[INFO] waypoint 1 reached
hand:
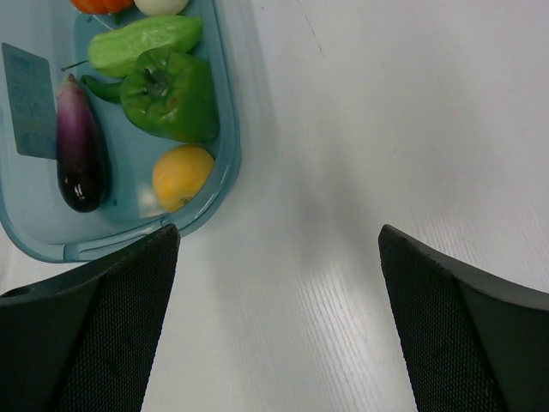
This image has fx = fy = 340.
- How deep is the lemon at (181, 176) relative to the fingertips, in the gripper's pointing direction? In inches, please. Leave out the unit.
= 4.9
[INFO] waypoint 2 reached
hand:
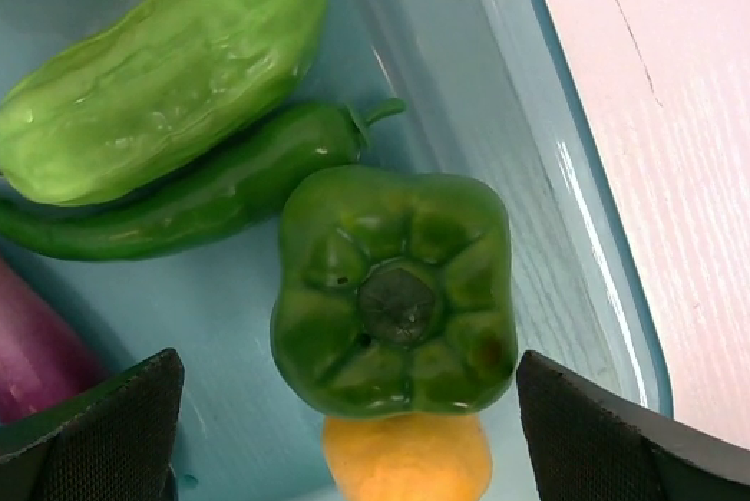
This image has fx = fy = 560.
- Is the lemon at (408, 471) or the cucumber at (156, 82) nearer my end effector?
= lemon
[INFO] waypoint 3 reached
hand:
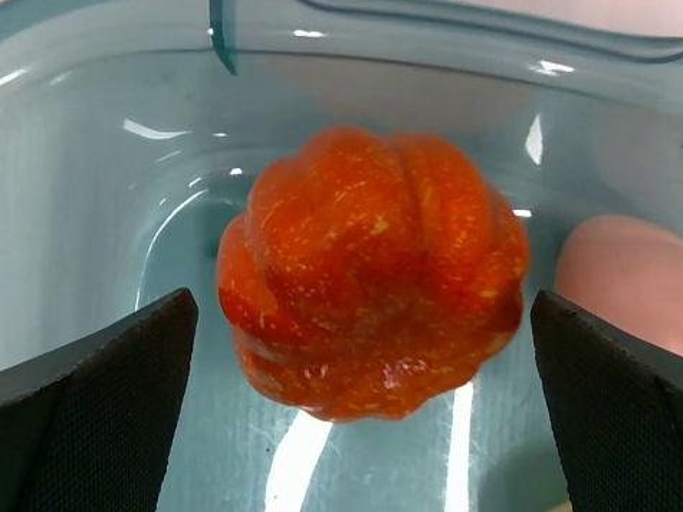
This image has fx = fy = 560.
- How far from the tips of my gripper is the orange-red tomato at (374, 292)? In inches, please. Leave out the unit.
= 0.8
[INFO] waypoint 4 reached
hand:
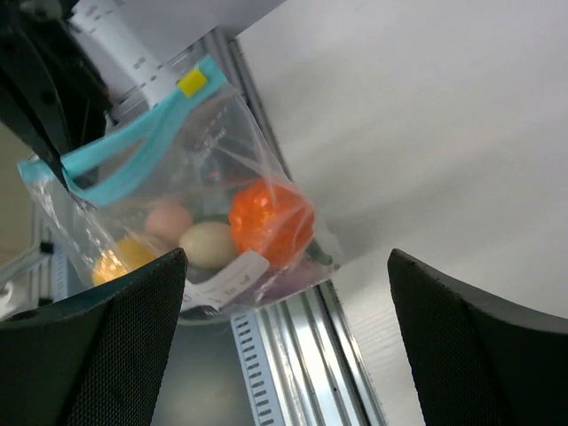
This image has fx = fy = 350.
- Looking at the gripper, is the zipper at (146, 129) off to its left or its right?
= left
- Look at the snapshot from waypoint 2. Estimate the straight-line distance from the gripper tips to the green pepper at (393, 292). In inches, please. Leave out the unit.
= 1.2
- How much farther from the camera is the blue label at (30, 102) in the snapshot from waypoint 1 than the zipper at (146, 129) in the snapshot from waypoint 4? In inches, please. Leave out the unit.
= 5.9
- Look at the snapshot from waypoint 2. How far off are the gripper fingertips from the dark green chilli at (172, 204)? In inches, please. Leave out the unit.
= 4.1
